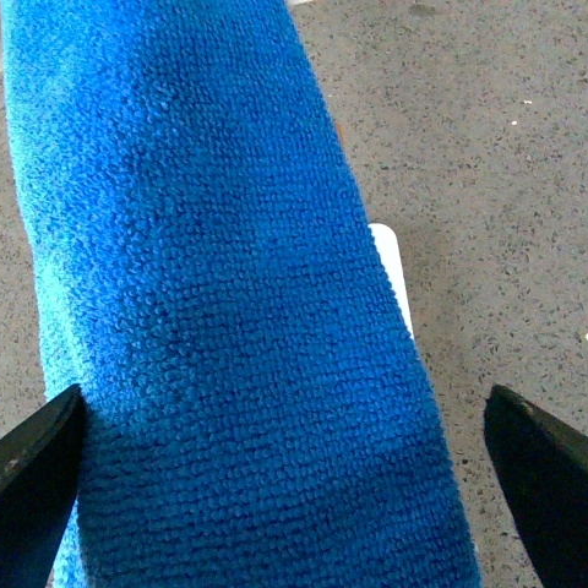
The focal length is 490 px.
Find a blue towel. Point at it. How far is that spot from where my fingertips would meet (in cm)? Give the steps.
Where the fingertips would meet: at (281, 404), depth ≈ 10.2 cm
Blue towel: at (265, 450), depth ≈ 8.6 cm
Forward = object depth - fingertip depth = 8.6 - 10.2 = -1.6 cm
Right of the fingertips ≈ -0.4 cm
Down from the fingertips ≈ 0.5 cm
Distance = sqrt(forward^2 + right^2 + down^2) = sqrt((-1.6)^2 + (-0.4)^2 + 0.5^2) = 1.7 cm
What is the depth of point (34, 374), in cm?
29.4
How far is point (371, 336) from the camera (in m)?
0.100
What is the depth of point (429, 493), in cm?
9.2
